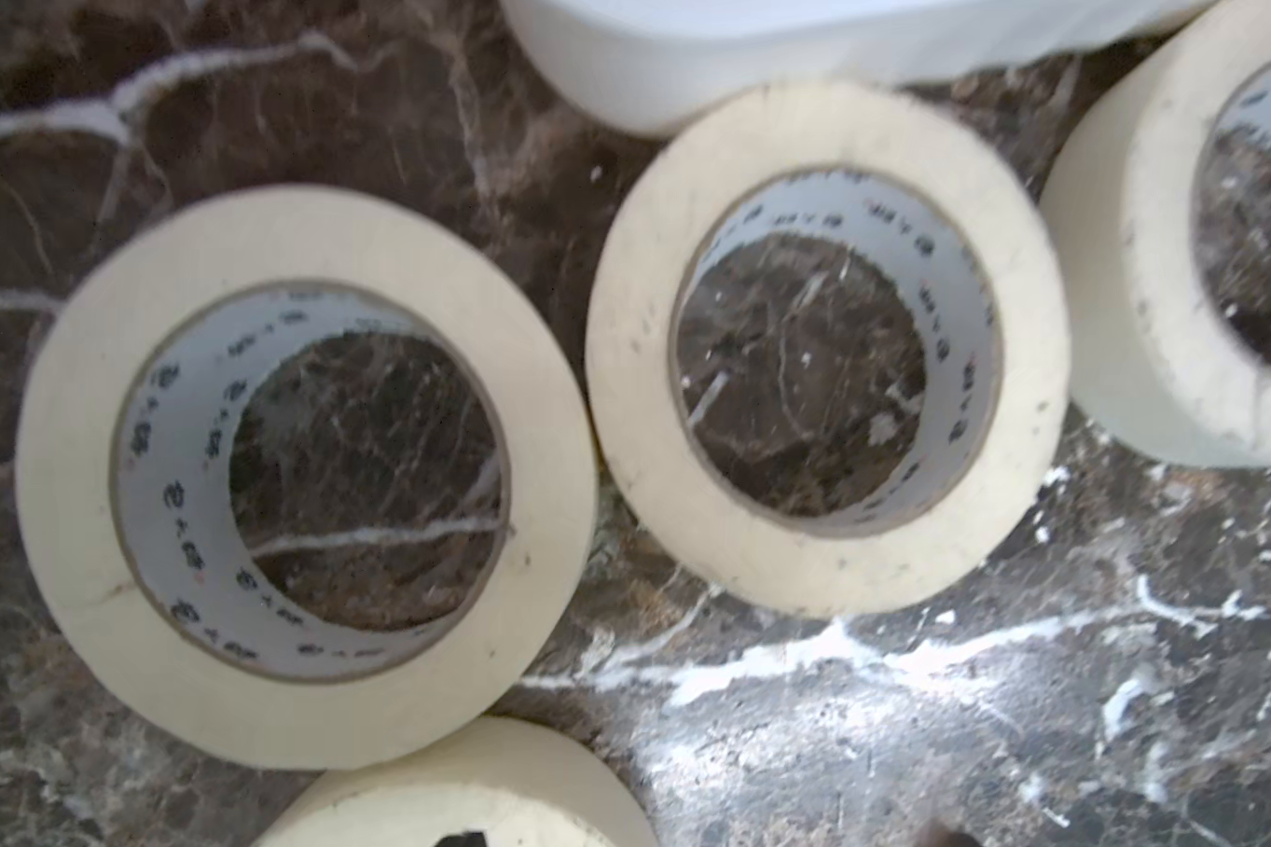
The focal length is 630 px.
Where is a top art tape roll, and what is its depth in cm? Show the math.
Position in the image: (272, 270)
Edge pixels: (160, 725), (445, 230)
Size in the image = √((445 − 160)² + (725 − 230)²) = 571 px
Real size ≈ 11.5 cm
Distance from the camera = focal length × real size / size in the image = 630 × 11.5 / 571 = 12.7 cm
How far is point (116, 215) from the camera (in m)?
0.158
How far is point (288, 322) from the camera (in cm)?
14.8
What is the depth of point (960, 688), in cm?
19.4
